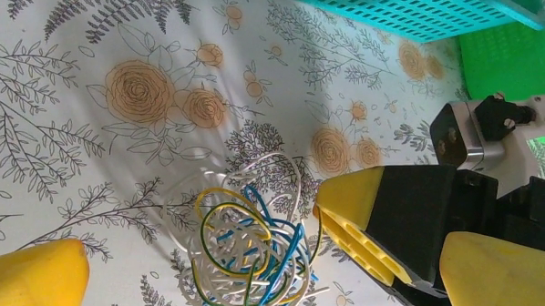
Would a person facing the camera need to reach to their left to get the green basket near (503,57)?
Answer: Yes
To centre the green basket near (503,57) in the photo, should the camera be panned right or left?
Answer: Right
